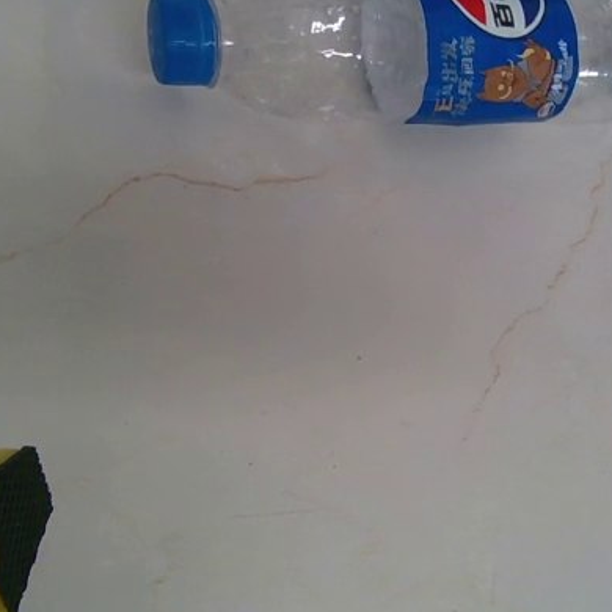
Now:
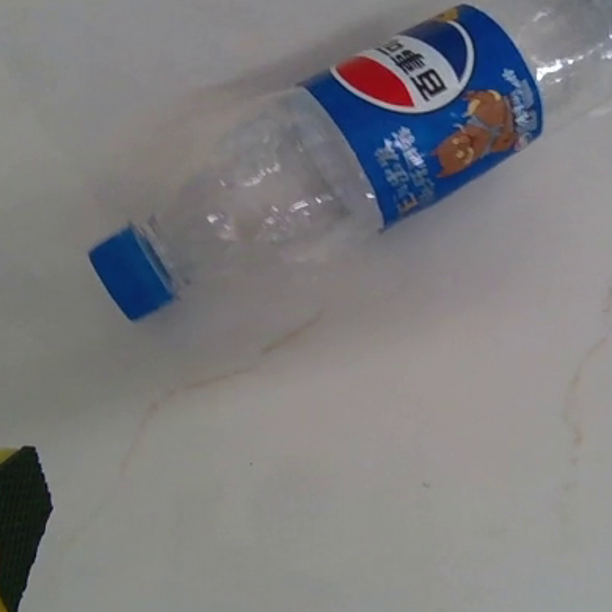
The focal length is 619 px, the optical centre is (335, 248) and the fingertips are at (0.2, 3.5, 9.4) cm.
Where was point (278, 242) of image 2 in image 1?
[318, 82]
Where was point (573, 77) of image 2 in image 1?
[593, 87]
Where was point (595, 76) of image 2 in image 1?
[608, 97]
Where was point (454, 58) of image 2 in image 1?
[527, 8]
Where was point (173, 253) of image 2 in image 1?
[235, 37]
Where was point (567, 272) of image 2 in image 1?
[530, 242]
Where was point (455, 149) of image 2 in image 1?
[499, 81]
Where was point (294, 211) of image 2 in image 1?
[347, 59]
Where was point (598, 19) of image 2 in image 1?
out of view
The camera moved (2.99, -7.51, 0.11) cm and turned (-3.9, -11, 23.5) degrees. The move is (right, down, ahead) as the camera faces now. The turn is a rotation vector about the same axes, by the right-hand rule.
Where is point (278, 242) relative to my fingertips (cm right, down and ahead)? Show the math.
Match in image 1: (318, 82)
Lens distortion: small
Without the rotation = (318, 82) rotated by (3.9, 11, -23.5) degrees = (360, 33)
Parallax in y = 33 - 242 = -209 px
Pixels from centre = 33 - 248 = -215 px
Depth = (focal length * move down - pixels from centre * move ahead) / parallax = (619 * (-7.51) - (-215) * 0.11) / (-209) = (-4648.69 - (-23.65)) / (-209) = -4625.04 / (-209) = 22.1 cm
Right of the camera = (x - centre x) * depth / focal length = (278 - 335) * 22.1 / 619 = -2.0 cm
Down from the camera = (y - centre y) * depth / focal length = (242 - 248) * 22.1 / 619 = -0.2 cm
From the fingertips = (right, down, depth) - fingertips = (-2.0, -0.2, 22.1) - (0.2, 3.5, 9.4) = (-2.2, -3.7, 12.7) cm
Would closing now pinch that exact spot? no
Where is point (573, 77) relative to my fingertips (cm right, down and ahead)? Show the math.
Match in image 1: (593, 87)
Lens distortion: small
Without the rotation = (593, 87) rotated by (3.9, 11, -23.5) degrees = (642, -103)
Parallax in y = -103 - 77 = -180 px
Pixels from centre = -103 - 248 = -351 px
Depth = (focal length * move down - pixels from centre * move ahead) / parallax = (619 * (-7.51) - (-351) * 0.11) / (-180) = (-4648.69 - (-38.61)) / (-180) = -4610.08 / (-180) = 25.6 cm
Right of the camera = (x - centre x) * depth / focal length = (573 - 335) * 25.6 / 619 = 9.8 cm
Down from the camera = (y - centre y) * depth / focal length = (77 - 248) * 25.6 / 619 = -7.1 cm
From the fingertips = (right, down, depth) - fingertips = (9.8, -7.1, 25.6) - (0.2, 3.5, 9.4) = (9.6, -10.6, 16.2) cm
Would closing now pinch that exact spot? no
